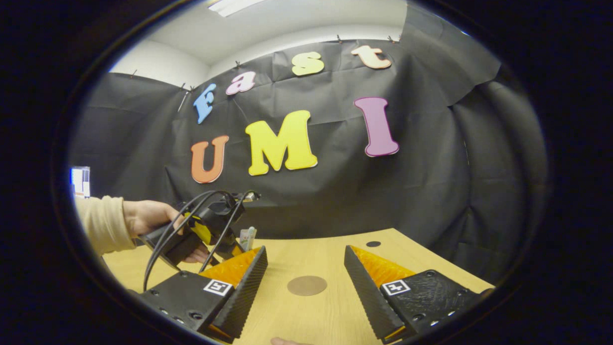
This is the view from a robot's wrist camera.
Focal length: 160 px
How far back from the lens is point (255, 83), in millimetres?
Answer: about 861 millimetres
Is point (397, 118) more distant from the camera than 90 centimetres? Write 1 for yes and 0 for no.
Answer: 0
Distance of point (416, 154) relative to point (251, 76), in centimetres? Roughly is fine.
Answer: about 113 centimetres
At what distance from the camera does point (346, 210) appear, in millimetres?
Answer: about 656 millimetres
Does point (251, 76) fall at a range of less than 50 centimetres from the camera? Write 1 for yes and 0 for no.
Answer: 0
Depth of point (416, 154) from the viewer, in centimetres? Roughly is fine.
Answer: about 56 centimetres
